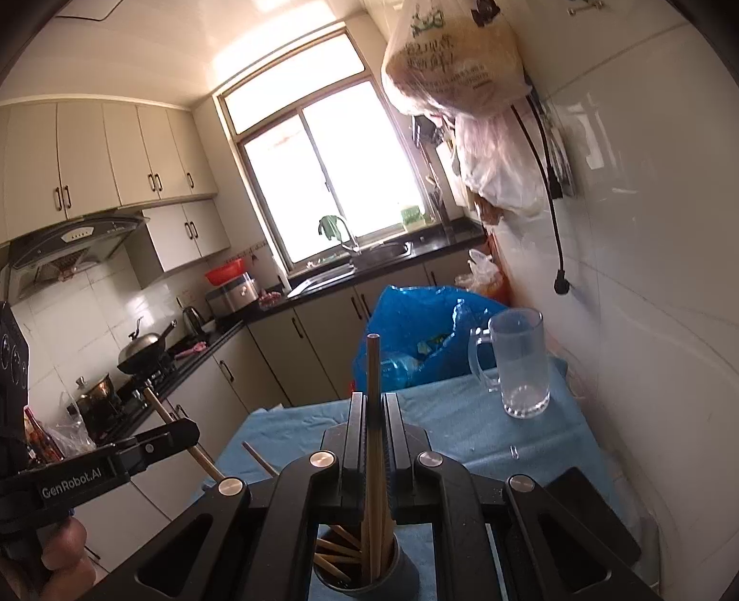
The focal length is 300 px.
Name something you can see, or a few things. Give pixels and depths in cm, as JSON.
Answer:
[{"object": "mug", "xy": [520, 367], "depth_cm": 35.7}, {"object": "cup", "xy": [402, 572], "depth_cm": 17.3}]

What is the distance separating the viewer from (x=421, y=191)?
1864 mm

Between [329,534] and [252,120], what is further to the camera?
[252,120]

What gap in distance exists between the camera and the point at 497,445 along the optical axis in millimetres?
351

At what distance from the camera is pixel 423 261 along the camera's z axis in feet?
4.62

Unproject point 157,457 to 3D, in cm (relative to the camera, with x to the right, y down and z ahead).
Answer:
(-11.9, 8.5, 11.5)

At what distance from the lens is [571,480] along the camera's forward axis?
0.771 ft

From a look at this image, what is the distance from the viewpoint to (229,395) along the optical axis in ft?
4.47

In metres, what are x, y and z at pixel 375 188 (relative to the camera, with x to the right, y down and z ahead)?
(0.041, -0.777, 1.935)

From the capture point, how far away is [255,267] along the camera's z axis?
2.14 metres

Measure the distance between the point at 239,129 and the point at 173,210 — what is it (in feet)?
2.90

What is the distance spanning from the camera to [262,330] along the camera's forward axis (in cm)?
168.2

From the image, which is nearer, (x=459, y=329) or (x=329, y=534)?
(x=329, y=534)

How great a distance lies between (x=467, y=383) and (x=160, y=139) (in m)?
2.25

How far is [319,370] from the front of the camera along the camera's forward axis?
172.0 centimetres

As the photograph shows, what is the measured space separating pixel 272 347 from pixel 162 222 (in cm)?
109.0

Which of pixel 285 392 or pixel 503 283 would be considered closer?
pixel 503 283
